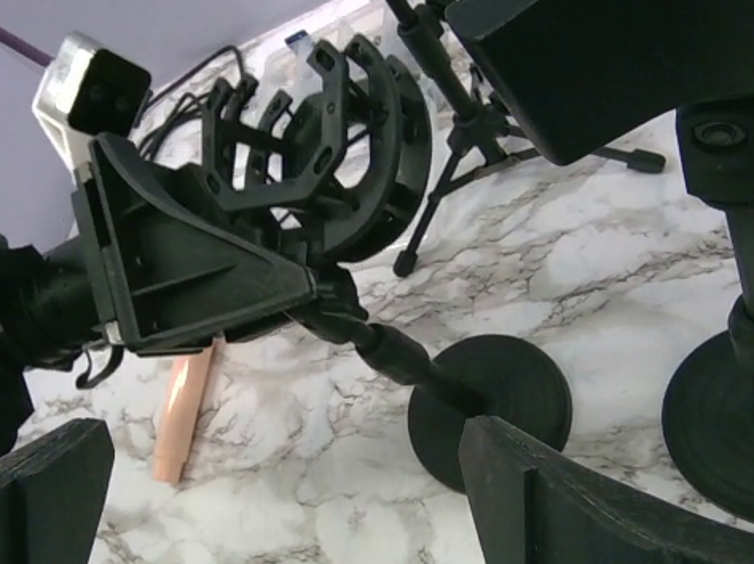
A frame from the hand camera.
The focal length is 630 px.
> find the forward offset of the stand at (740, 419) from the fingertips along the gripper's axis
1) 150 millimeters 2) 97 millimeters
2) 97 millimeters
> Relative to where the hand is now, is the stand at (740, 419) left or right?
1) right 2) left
1) right
